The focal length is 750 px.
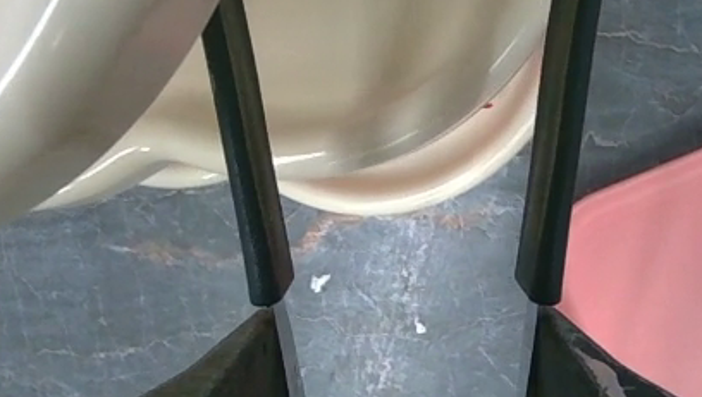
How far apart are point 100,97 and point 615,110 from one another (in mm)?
246

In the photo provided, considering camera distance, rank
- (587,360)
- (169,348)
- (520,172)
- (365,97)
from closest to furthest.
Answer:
(587,360) < (365,97) < (520,172) < (169,348)

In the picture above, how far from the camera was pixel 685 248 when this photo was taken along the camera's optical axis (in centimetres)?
27.8

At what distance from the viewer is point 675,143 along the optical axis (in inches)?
10.91

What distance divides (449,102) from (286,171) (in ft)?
0.135

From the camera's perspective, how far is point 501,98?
0.280 metres

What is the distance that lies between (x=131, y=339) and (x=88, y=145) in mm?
299

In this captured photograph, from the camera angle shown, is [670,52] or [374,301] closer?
[670,52]

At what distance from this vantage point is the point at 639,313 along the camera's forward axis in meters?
0.286

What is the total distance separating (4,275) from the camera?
37.2cm

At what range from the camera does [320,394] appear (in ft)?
1.093

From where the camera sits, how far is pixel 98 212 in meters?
0.352

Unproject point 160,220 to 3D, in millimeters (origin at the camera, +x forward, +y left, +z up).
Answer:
(344, 85, -10)

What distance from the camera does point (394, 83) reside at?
0.171 meters

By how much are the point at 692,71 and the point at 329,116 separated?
0.553ft

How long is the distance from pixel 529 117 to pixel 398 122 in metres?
0.122

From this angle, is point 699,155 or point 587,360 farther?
point 699,155

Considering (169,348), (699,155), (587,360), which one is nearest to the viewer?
(587,360)

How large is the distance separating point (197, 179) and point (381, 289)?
9.1cm

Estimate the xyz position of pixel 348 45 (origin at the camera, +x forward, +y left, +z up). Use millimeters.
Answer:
(174, 0, 35)

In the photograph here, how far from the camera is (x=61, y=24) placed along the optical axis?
6.5cm

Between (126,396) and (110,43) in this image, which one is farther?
(126,396)

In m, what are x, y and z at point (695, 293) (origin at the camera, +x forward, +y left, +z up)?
(0.279, -0.135, -0.037)
